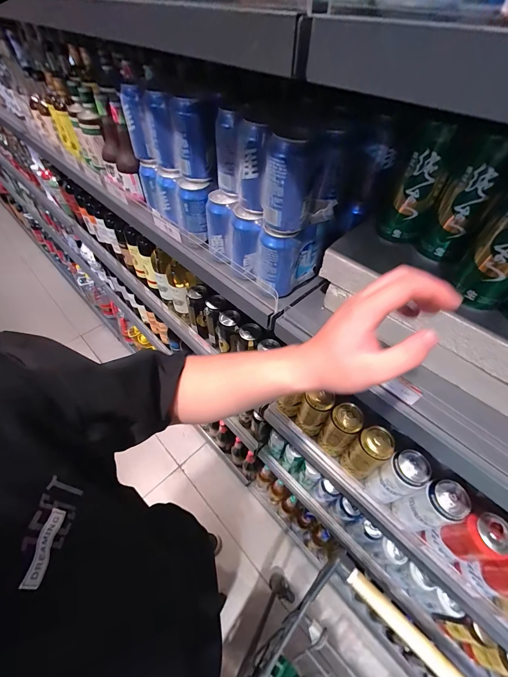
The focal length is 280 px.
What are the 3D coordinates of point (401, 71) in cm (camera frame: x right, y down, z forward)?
(14.4, -26.2, 27.3)

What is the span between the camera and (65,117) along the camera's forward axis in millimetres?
693

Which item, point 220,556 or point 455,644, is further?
point 220,556

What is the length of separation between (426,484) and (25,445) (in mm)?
568

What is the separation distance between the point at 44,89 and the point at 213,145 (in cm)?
73.7

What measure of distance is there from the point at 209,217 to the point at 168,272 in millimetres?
354

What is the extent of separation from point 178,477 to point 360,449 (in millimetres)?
1184

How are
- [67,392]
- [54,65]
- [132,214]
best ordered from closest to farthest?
[67,392], [132,214], [54,65]

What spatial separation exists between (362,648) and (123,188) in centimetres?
176.5

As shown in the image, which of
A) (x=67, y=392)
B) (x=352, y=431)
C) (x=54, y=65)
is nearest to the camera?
(x=67, y=392)

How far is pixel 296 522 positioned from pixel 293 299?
3.411 feet

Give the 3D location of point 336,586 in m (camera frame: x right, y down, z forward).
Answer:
(0.323, 0.972, 1.093)

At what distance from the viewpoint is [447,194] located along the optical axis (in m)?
0.35

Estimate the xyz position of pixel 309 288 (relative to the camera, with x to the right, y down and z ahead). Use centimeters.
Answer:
(10.1, -9.0, 50.6)

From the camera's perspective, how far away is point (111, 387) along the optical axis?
264 millimetres

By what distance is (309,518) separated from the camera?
1016 mm

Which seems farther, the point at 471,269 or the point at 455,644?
the point at 455,644

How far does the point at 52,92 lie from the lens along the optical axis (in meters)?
0.74

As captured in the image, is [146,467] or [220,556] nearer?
[220,556]

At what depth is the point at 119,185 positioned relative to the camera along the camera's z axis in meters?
0.68

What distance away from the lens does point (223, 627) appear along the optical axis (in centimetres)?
110.3

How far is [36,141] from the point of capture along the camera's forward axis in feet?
3.17

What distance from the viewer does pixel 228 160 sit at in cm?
42.3
